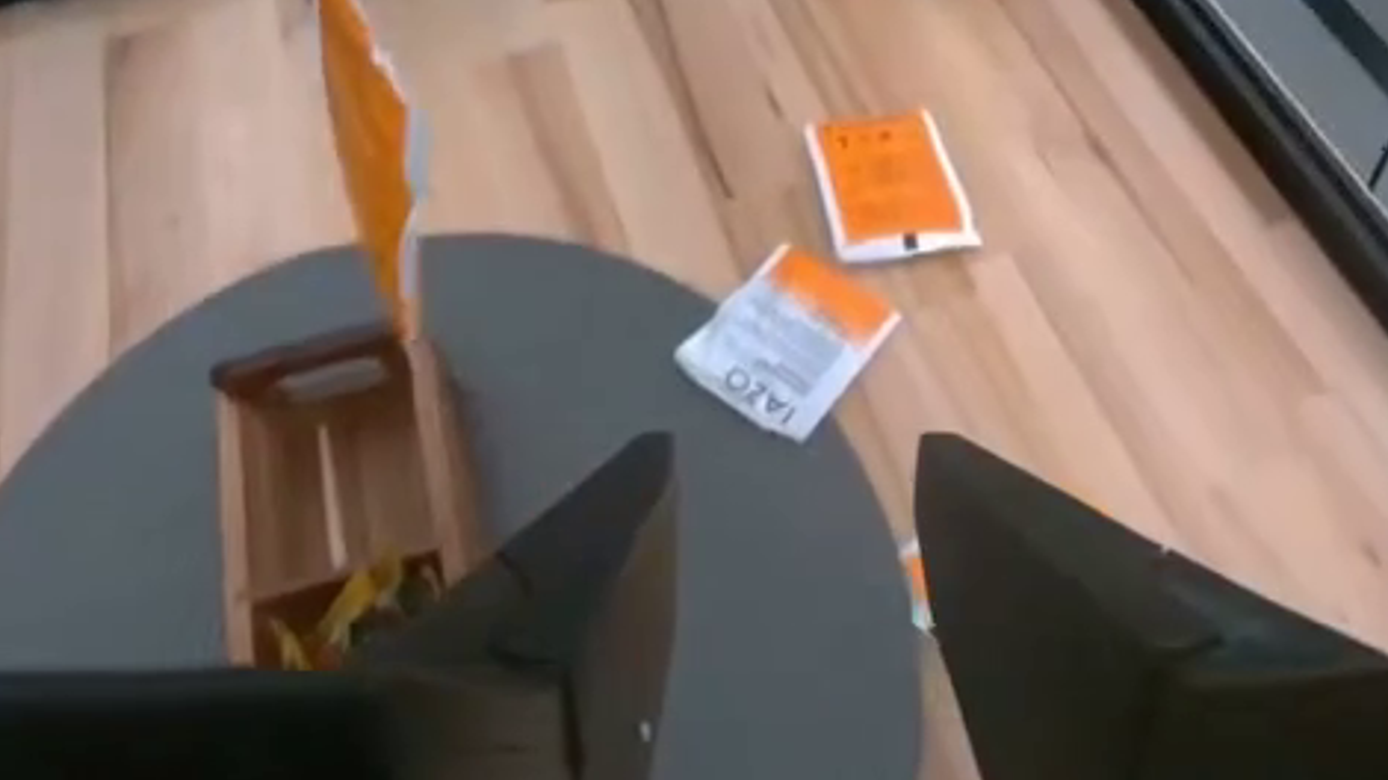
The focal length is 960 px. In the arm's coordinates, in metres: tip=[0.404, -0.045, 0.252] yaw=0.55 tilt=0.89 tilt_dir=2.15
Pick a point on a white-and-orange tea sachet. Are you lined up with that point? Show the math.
White-and-orange tea sachet: at (896, 211)
Where the gripper would land if lowered vertically: (775, 744)
Error right in the picture: about 0.061 m
Error up in the picture: about 0.220 m
Picture right, in the arm's axes = (cos(yaw), sin(yaw)) = (cos(0.55), sin(0.55)) = (0.853, 0.523)
Picture up, in the arm's axes = (-sin(yaw), cos(yaw)) = (-0.523, 0.853)
Move = error right * picture right + error up * picture up = 0.061 * (0.853, 0.523) + 0.220 * (-0.523, 0.853) = (-0.063, 0.220) m
Goal = tip + move = (0.404, -0.045) + (-0.063, 0.220) = (0.341, 0.175) m
Distance to move = sqrt((-0.063)^2 + 0.220^2) = 0.229 m
Lined up (within 0.02 m)? 0.229 >= 0.02, so no
